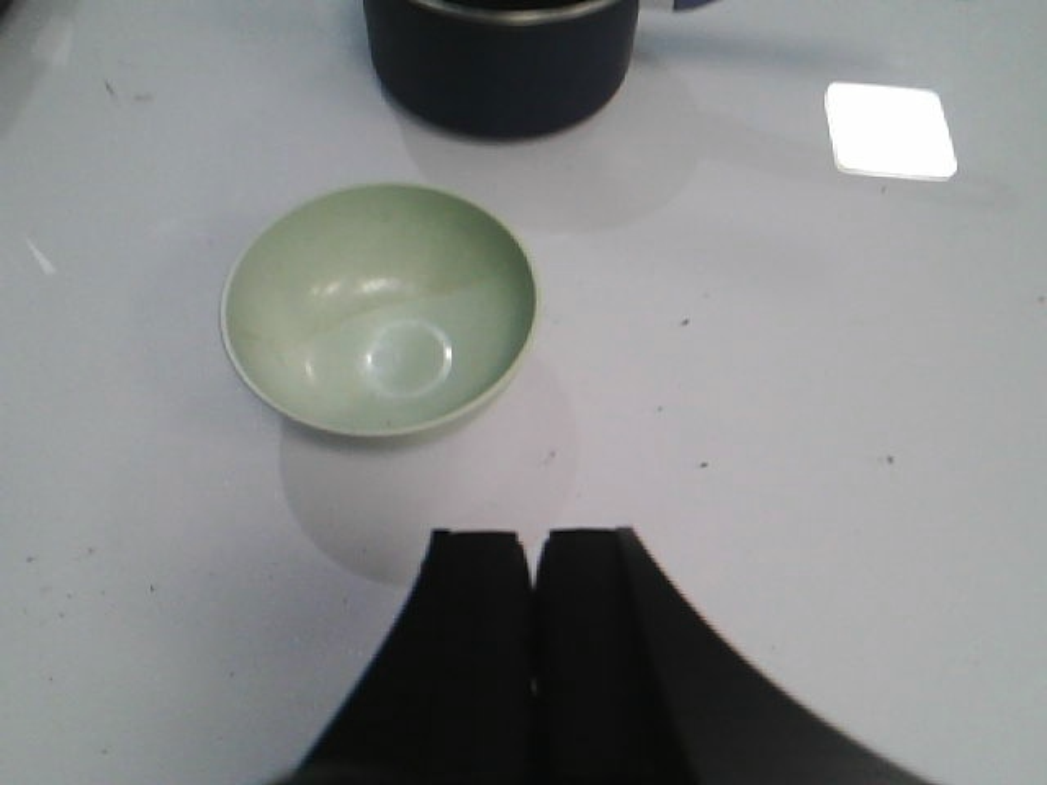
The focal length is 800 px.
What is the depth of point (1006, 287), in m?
0.43
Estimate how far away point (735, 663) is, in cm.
8.7
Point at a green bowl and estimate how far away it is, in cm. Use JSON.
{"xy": [380, 309], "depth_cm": 41.2}
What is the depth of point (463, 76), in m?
0.43
